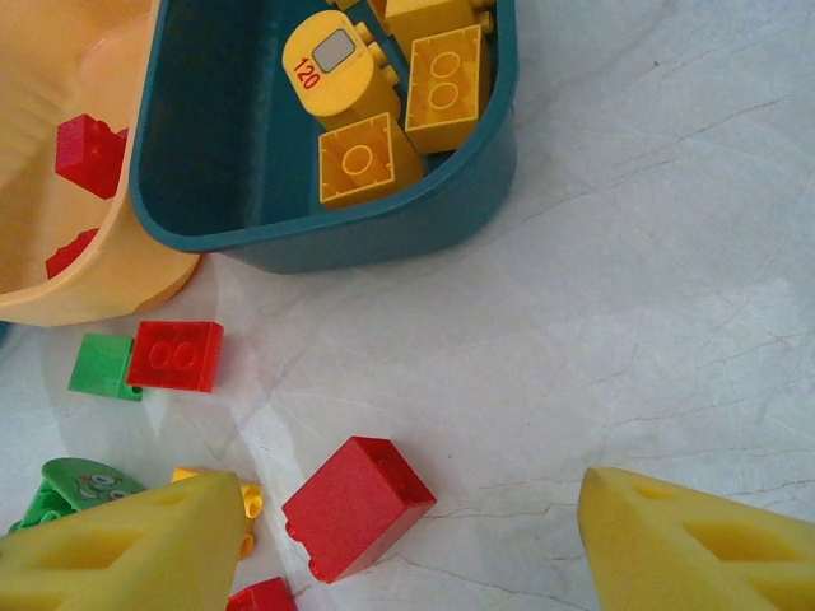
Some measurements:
Question: Robot, is the red lego at pixel <363, 499> under 30 millimetres from your finger tips?
Answer: no

Question: Which way, up or down in the wrist camera picture, should the jaws move so they point straight at the teal tub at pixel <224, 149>?
Answer: up

Question: How much left-right adjustment before the fingers are lined up with the teal tub?
Answer: left by 93 millimetres

Question: Say the depth of the teal tub.
Answer: ~255 millimetres

